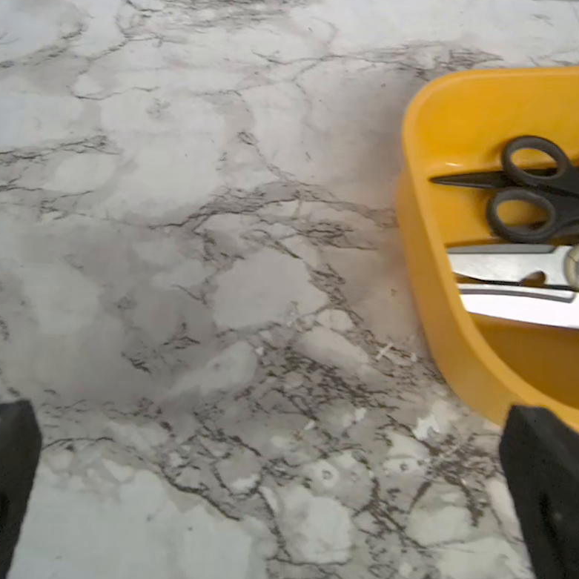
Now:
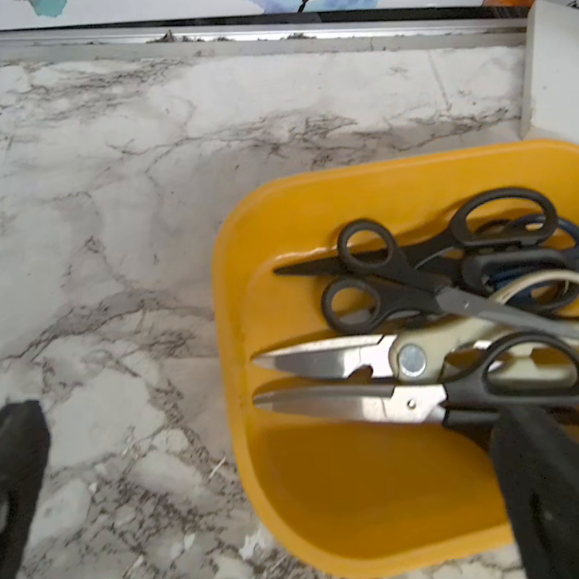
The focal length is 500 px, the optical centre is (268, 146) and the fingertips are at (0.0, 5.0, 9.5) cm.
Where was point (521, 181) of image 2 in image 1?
out of view
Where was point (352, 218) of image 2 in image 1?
[518, 133]
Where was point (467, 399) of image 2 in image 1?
out of view
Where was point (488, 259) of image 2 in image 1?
out of view
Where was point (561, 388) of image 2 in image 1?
out of view
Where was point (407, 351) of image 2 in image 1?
out of view
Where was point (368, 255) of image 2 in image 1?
[535, 171]
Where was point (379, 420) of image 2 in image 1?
[558, 324]
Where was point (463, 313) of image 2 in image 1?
out of view
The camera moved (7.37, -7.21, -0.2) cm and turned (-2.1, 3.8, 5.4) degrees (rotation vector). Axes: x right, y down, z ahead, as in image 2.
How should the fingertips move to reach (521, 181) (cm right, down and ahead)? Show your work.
Same point in image 1: out of view, so can't triangulate
Depth by eye ≈ 31.2 cm
Right of the camera ≈ 15.8 cm
Down from the camera ≈ 2.0 cm
From the fingertips = (right, down, depth) - fingertips = (15.8, 2.0, 31.2) - (0.0, 5.0, 9.5) = (15.8, -3.0, 21.7) cm
Between the fingers? no
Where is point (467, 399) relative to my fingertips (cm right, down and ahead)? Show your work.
Same point in image 1: out of view, so can't triangulate
Depth by eye ≈ 25.6 cm
Right of the camera ≈ 10.2 cm
Down from the camera ≈ 12.2 cm
From the fingertips = (right, down, depth) - fingertips = (10.2, 12.2, 25.6) - (0.0, 5.0, 9.5) = (10.2, 7.2, 16.1) cm
Between the fingers? no
